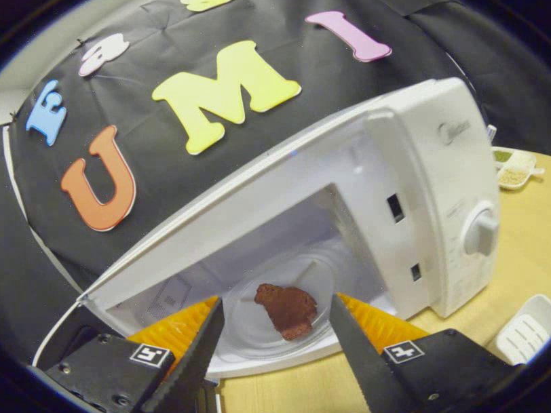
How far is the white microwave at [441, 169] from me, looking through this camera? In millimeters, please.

111 millimeters

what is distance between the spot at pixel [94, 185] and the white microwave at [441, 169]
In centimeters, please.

75.2 centimeters

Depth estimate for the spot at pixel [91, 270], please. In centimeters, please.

48.8 centimeters

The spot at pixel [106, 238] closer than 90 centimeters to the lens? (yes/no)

Yes

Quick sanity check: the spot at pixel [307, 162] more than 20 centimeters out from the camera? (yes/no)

No

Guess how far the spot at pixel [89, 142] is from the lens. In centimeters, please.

47.0 centimeters

